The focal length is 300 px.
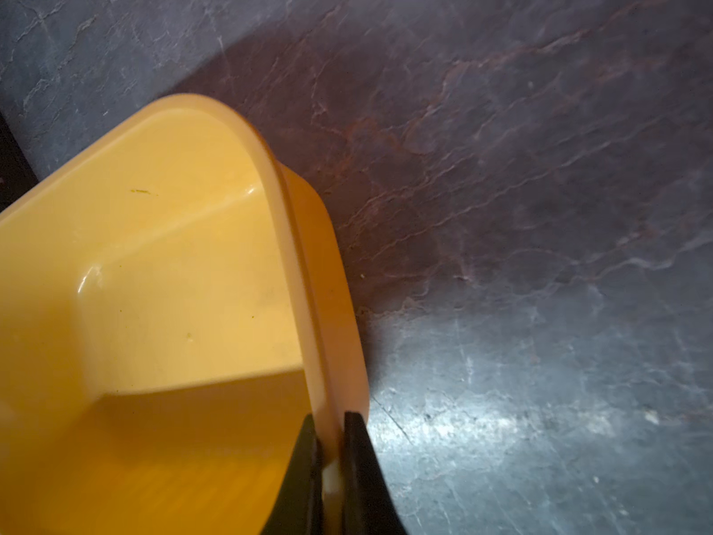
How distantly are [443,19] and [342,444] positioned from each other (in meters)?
0.155

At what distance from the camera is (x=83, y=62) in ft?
0.638

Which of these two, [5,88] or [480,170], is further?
[5,88]

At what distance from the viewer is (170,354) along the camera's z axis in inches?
7.37

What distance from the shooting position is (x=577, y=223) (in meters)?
0.124

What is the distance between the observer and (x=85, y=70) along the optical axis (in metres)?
0.195

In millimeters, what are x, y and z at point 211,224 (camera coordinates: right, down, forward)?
(-85, -24, 168)

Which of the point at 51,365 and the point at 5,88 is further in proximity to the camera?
the point at 5,88

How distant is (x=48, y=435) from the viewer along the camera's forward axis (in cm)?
18.6

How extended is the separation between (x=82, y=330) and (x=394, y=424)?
0.235m

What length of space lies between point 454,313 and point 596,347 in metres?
0.053

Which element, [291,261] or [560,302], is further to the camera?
[560,302]

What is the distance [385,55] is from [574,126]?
0.082m

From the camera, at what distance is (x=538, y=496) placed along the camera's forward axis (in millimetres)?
140

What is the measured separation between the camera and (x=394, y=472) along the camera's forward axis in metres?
0.160

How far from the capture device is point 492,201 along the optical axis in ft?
0.431

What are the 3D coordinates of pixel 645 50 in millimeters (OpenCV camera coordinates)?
(100, -71, 112)
